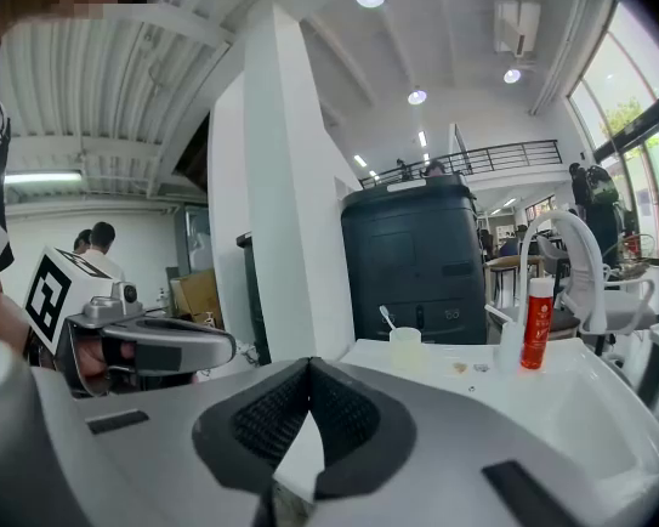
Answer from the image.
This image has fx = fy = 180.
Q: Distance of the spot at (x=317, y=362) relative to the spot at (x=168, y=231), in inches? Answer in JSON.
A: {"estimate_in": 149.8}
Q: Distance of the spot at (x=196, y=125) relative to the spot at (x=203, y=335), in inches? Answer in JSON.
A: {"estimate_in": 90.7}
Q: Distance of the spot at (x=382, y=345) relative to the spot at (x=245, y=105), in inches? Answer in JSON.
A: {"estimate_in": 39.0}
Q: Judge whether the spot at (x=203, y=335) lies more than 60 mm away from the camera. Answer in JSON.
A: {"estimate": true}
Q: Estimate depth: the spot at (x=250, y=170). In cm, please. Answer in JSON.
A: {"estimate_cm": 53.0}
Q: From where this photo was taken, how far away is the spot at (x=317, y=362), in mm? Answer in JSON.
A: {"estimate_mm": 103}
